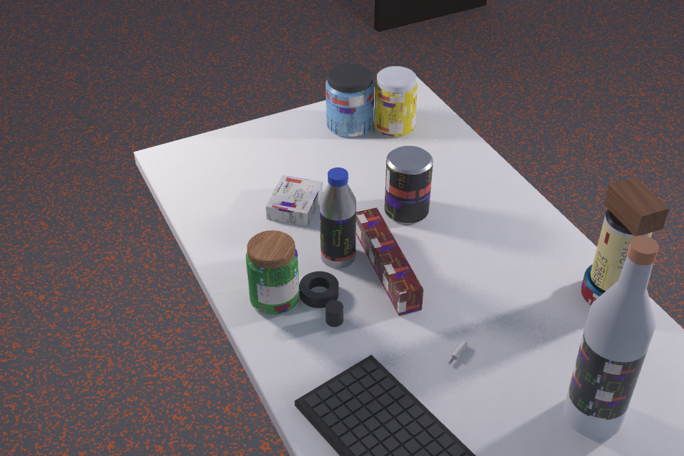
depth from camera for the plug near (458, 352)
A: 4.40 metres B: 1.23 metres C: 0.65 metres D: 2.32 metres
B

Could you tell me how far apart the plug near (458, 352) and the bottle near (613, 348) really are?
A: 0.15 metres B: 0.26 metres
B

Give the depth of the bottle near (613, 348) relative to the camera.
A: 0.54 metres B: 1.02 metres C: 0.28 metres D: 1.93 metres
B

Please tell me the depth of the block near (635, 206) as seen from the camera.
A: 1.18 metres B: 0.69 metres
A

The jar near (395, 101) — depth?
A: 3.33 metres B: 2.29 metres C: 1.57 metres D: 1.08 metres
C

